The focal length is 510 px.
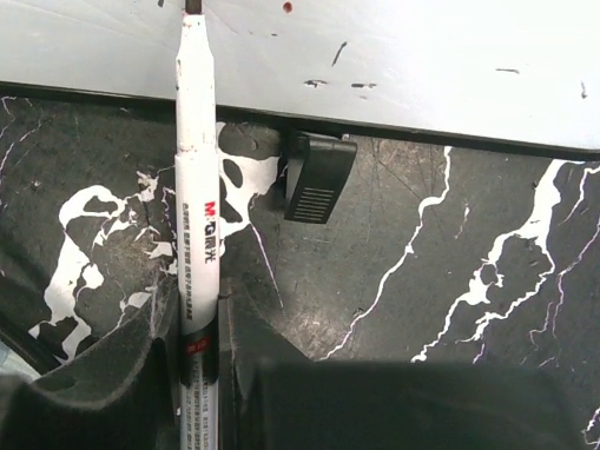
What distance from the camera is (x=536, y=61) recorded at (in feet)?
0.383

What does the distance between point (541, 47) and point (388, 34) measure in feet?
0.103

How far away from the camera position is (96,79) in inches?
4.92

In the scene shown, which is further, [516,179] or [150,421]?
[516,179]

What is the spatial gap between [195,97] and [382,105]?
0.050m

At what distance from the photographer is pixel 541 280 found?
189 millimetres

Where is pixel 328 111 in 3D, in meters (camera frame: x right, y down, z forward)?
(0.007, -0.029, 0.135)

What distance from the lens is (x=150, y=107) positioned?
6.20 inches

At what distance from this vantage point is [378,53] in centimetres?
11.5

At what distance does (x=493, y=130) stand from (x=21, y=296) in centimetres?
15.4

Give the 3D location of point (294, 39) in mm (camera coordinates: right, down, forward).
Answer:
(-2, -40, 112)

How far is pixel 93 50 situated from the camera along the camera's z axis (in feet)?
0.379

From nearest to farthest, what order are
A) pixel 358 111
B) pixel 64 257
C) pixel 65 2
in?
pixel 65 2, pixel 358 111, pixel 64 257

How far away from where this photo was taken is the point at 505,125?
0.456 feet

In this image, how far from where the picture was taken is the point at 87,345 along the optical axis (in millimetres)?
170

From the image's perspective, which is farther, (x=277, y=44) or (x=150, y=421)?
(x=277, y=44)

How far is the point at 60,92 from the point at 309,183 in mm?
72

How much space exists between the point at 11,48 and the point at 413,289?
143mm

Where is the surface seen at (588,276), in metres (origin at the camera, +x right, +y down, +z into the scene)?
(0.098, 0.018, 0.191)

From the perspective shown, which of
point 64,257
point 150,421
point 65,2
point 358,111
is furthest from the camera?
point 64,257

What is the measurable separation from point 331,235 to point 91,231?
0.264 ft

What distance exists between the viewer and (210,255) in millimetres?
118
